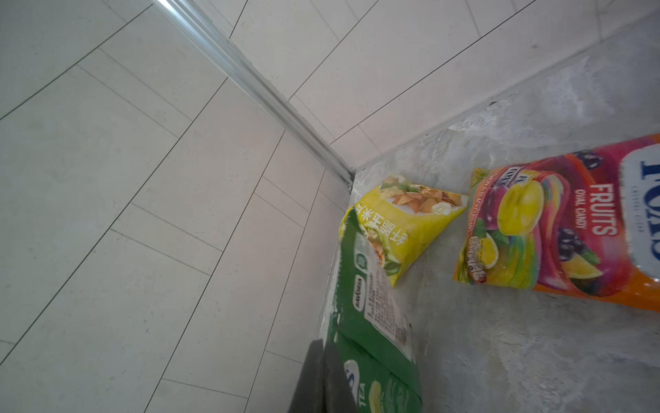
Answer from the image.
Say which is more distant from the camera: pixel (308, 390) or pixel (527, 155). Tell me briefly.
Measured from the camera, the farther of pixel (308, 390) and pixel (527, 155) is pixel (527, 155).

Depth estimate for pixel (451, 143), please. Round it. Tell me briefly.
Along the camera's viewing axis, pixel (451, 143) is 34 cm out.

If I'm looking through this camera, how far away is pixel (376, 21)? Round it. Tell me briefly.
Measured from the camera, pixel (376, 21) is 33 cm away.

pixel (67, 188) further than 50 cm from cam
no

